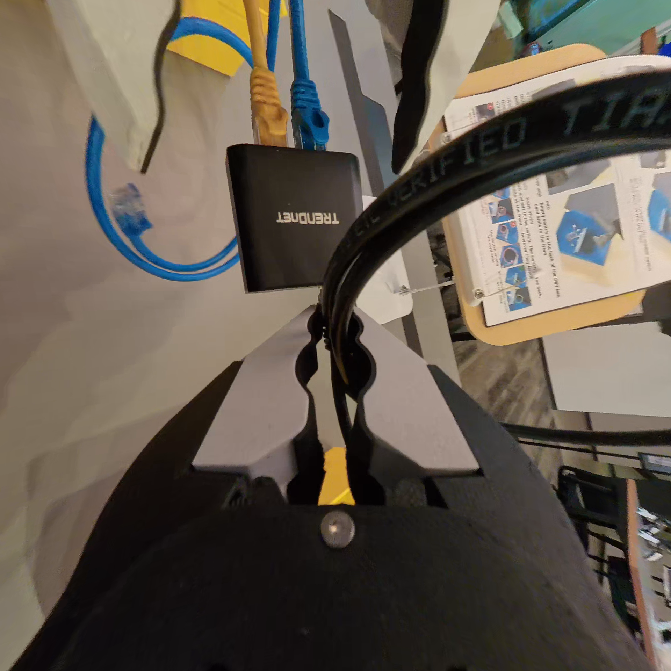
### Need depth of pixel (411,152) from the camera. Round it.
about 12 centimeters

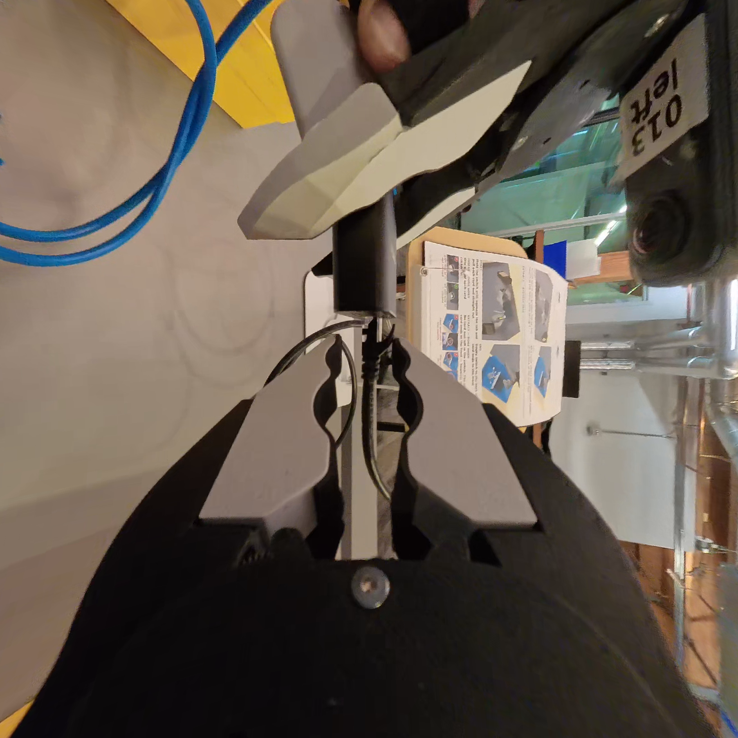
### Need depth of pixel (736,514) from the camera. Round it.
about 303 centimeters

